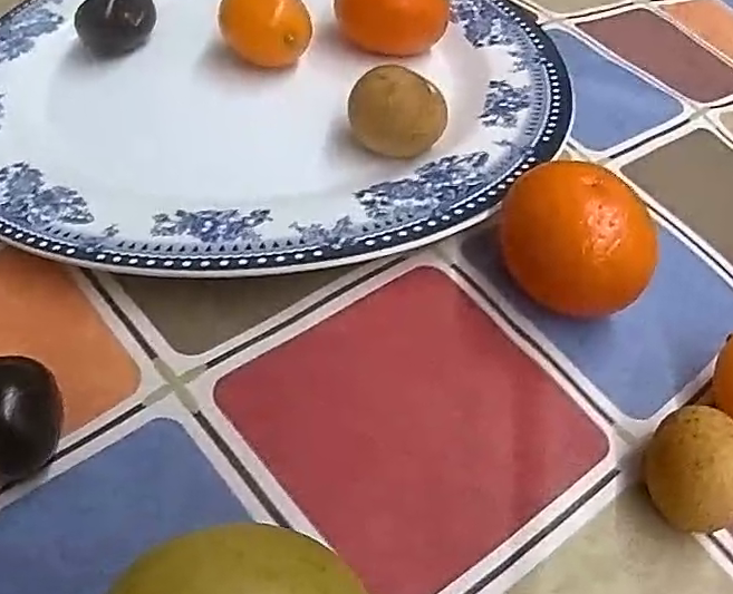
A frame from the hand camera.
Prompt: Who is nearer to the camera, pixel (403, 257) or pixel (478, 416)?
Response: pixel (478, 416)

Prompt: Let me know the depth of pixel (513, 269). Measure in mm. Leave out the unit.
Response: 166

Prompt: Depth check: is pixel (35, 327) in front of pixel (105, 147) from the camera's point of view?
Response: Yes.

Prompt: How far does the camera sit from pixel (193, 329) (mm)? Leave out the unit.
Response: 160

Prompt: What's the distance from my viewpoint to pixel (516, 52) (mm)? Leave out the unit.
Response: 235

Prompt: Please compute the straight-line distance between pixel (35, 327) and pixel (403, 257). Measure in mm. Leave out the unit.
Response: 96

